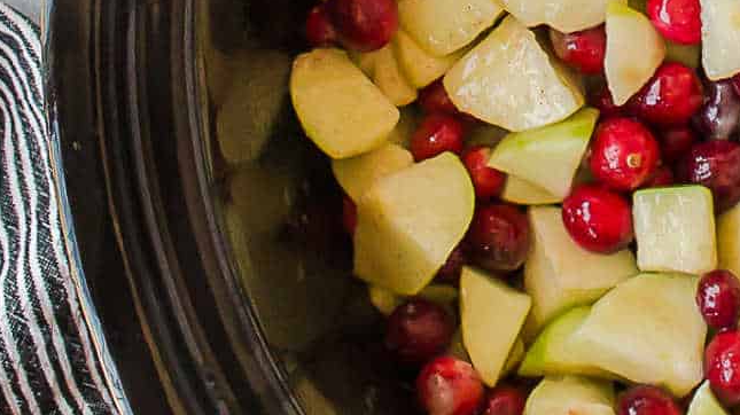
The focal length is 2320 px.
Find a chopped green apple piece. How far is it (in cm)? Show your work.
Position in the image: (412, 224)
Endpoints: (368, 283), (459, 158)
Size in the image = √((459 − 368)² + (283 − 158)²) = 155 px
Physical size ≈ 3.5 cm
Distance = focal length × physical size ÷ size in the image = 2320 × 3.5 ÷ 155 = 52.4 cm
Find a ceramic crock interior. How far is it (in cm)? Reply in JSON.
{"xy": [294, 195], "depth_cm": 51.9}
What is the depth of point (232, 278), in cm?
48.3
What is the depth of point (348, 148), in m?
0.527
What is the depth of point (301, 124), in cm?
52.7
